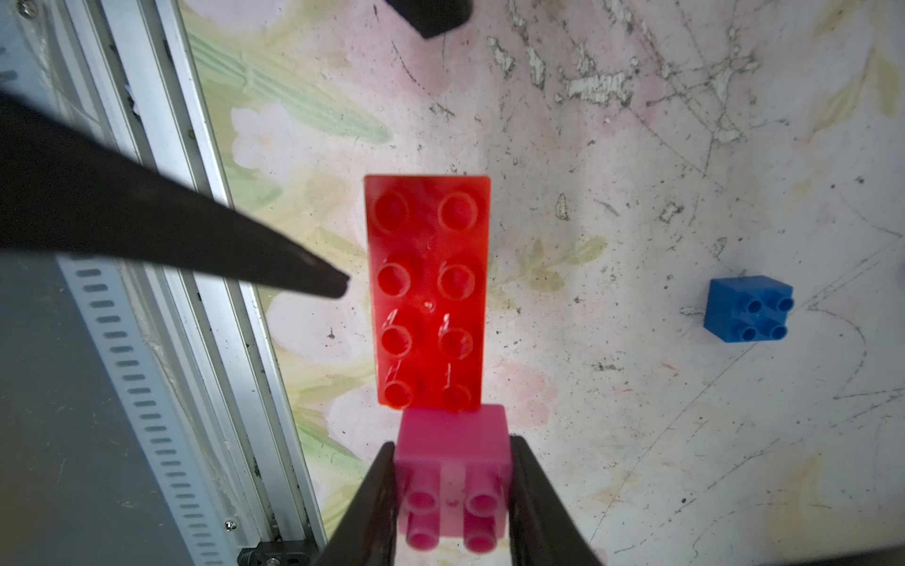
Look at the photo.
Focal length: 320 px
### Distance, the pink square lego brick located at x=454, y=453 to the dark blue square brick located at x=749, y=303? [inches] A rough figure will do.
8 inches.

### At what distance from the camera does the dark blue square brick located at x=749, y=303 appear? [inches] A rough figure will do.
7 inches.

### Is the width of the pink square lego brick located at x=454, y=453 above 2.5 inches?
No.

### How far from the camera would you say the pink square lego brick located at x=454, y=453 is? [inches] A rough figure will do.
3 inches.

